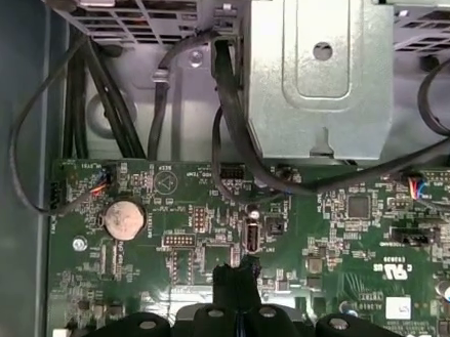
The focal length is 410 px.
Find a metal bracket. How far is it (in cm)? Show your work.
Pixel: (319, 41)
Edges: (249, 27), (392, 29)
Apparent size = sqrt((392 - 249)^2 + (29 - 27)^2) = 143 px
Real size ≈ 4.8 cm
Depth = focal length * real size / apparent size = 410 * 4.8 / 143 = 13.8 cm
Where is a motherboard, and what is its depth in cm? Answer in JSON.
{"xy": [358, 251], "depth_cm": 21.6}
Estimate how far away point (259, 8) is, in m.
0.14
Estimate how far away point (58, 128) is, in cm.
22.6
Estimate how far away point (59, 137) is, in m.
0.23
